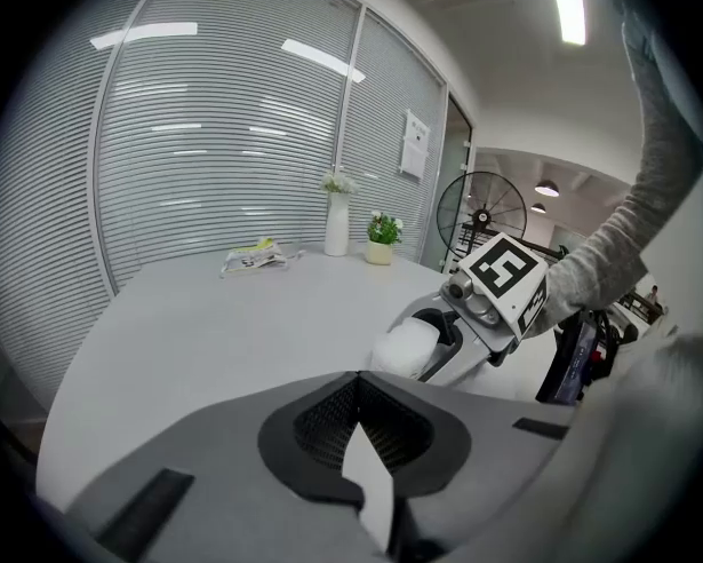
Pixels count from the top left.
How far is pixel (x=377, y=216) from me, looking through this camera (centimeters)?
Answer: 62.9 cm
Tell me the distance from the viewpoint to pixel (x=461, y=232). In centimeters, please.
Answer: 230.7 cm
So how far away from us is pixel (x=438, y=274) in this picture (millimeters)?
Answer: 623 mm
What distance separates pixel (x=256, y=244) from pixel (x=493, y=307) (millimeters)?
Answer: 898 mm
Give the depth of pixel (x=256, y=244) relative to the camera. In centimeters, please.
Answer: 77.4 cm
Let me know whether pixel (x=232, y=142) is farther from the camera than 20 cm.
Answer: Yes
